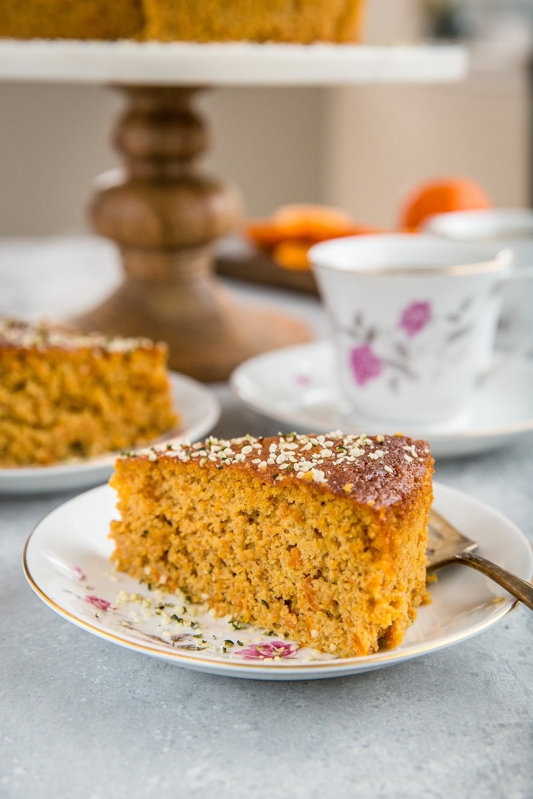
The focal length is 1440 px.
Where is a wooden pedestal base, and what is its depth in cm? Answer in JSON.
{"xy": [175, 245], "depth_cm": 69.7}
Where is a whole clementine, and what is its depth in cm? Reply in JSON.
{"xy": [441, 200], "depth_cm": 85.6}
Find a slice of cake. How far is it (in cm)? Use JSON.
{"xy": [285, 533], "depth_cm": 45.6}
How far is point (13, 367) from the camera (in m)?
0.57
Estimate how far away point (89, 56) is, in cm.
59.5
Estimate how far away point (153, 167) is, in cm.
70.3
